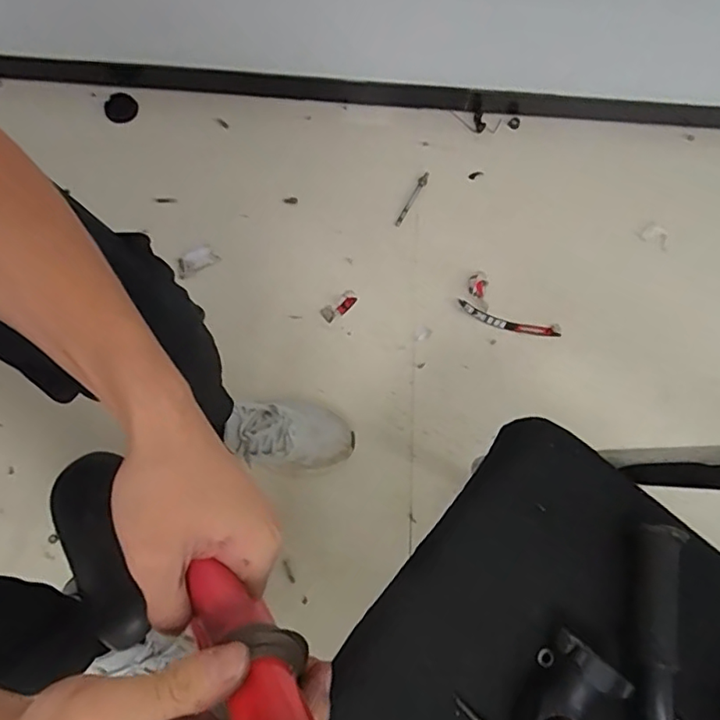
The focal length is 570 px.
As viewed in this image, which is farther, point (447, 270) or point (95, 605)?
point (447, 270)

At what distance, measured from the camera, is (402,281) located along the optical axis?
0.94m

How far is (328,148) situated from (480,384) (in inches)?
18.90

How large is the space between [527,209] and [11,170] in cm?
85.7

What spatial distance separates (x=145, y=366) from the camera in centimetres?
28.8

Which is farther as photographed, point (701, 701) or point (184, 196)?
point (184, 196)

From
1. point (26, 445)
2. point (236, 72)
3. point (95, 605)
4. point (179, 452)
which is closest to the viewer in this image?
point (179, 452)

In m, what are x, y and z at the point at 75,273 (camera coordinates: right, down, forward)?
(-0.151, -0.046, 0.305)

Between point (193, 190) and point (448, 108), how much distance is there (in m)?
0.47

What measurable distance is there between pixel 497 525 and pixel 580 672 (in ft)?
0.34

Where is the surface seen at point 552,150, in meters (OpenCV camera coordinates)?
(0.348, -0.375, 1.039)

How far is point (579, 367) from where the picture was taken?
0.91 m

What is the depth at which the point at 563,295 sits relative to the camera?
952 millimetres

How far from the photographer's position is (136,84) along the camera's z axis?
3.248 feet

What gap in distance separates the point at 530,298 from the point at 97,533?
0.72m

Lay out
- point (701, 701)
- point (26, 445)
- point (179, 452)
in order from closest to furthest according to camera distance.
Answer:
point (179, 452), point (701, 701), point (26, 445)

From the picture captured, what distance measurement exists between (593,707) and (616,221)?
847 millimetres

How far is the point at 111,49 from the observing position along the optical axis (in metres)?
0.97

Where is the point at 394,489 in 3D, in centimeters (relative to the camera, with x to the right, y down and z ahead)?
(5.2, 19.5, 84.8)

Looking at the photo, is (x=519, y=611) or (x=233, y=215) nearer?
(x=519, y=611)

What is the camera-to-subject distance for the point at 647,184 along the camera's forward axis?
1025mm

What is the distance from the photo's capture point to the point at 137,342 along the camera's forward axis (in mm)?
298

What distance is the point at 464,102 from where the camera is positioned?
1.01 m
